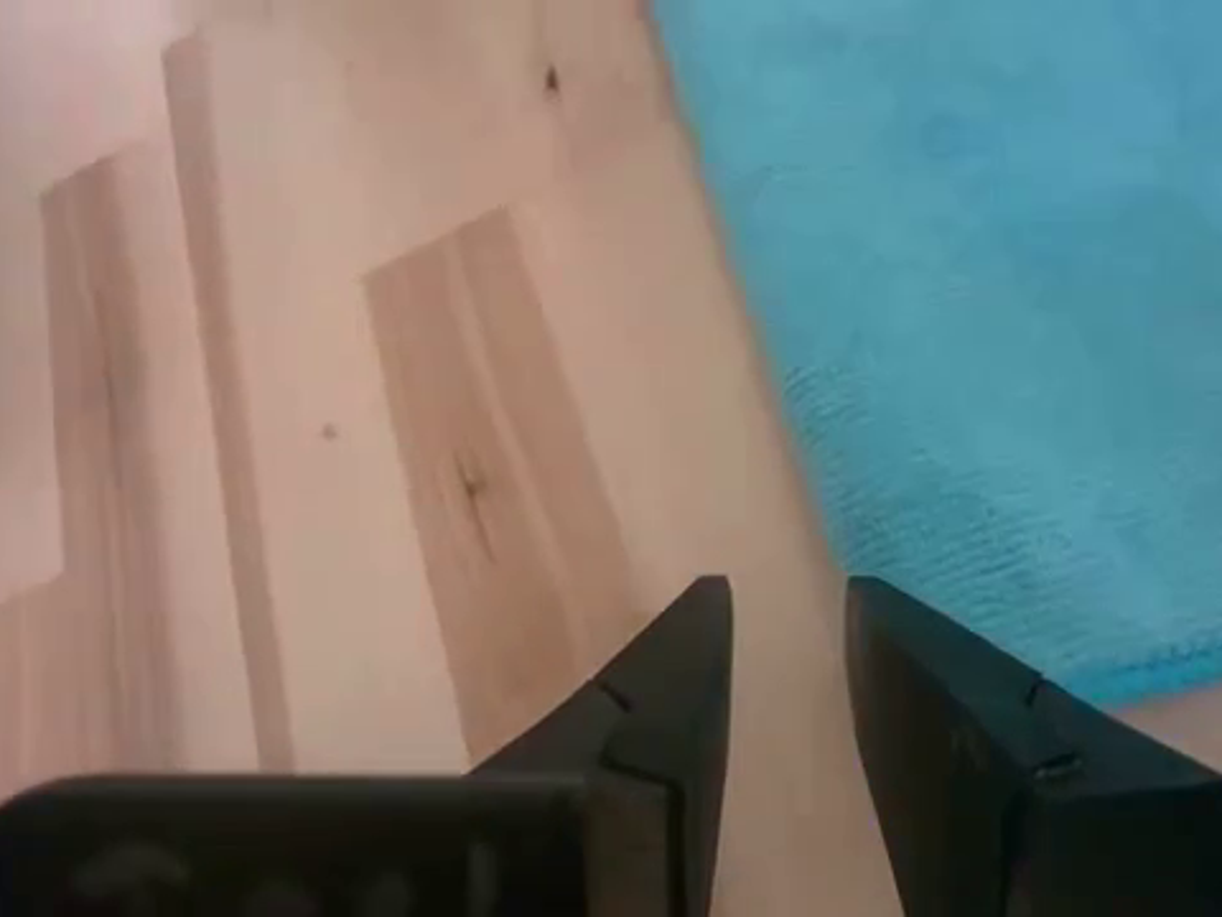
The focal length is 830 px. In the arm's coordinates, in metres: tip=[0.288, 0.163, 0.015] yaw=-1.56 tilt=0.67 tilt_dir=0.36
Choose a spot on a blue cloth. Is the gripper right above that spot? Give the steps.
Blue cloth: at (1121, 220)
Going straight down, the gripper lands at: (816, 621)
Error right in the image: about 0.055 m
Error up in the image: about 0.066 m
Image right, in the arm's axes = (cos(yaw), sin(yaw)) = (cos(-1.56), sin(-1.56)) = (0.011, -1.000)
Image up, in the arm's axes = (-sin(yaw), cos(yaw)) = (1.000, 0.011)
Move = error right * image right + error up * image up = 0.055 * (0.011, -1.000) + 0.066 * (1.000, 0.011) = (0.067, -0.054) m
Target = tip + move = (0.288, 0.163) + (0.067, -0.054) = (0.355, 0.109) m
Distance to move = sqrt(0.067^2 + (-0.054)^2) = 0.086 m
Lined up (within 0.02 m)? 0.086 >= 0.02, so no
